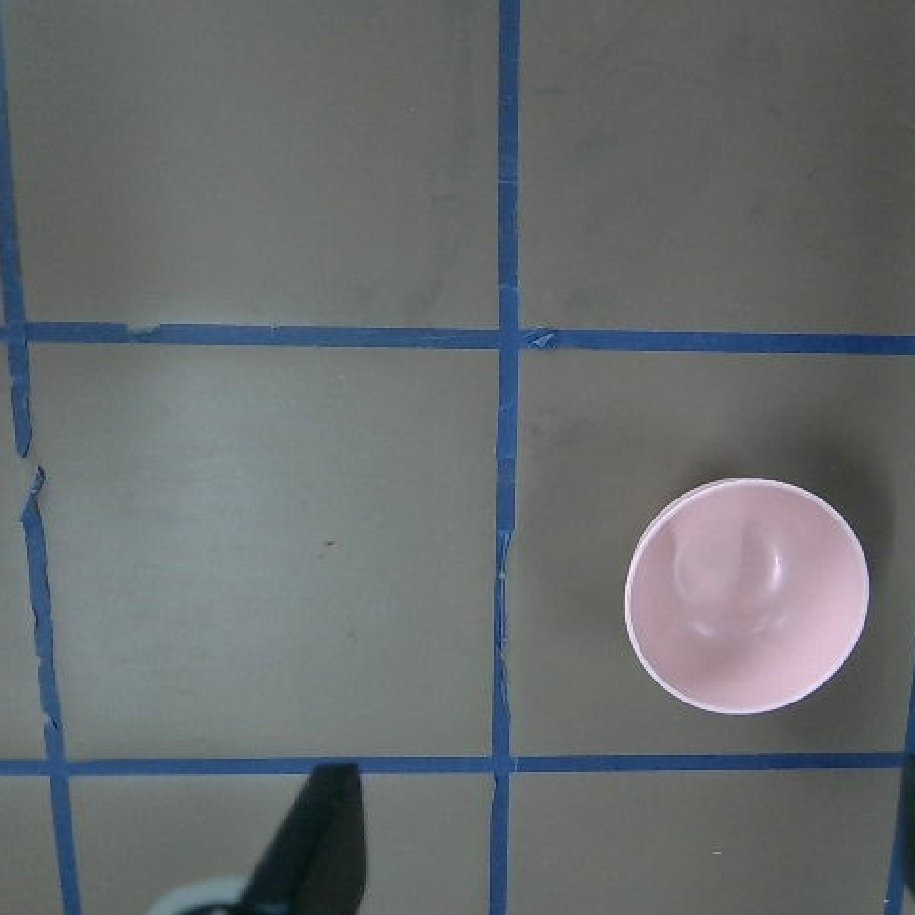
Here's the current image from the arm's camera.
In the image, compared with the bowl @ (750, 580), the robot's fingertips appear lower.
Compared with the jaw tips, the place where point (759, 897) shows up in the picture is lower.
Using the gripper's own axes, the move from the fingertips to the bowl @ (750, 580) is 8.8 cm right, 4.0 cm down and 31.6 cm forward.
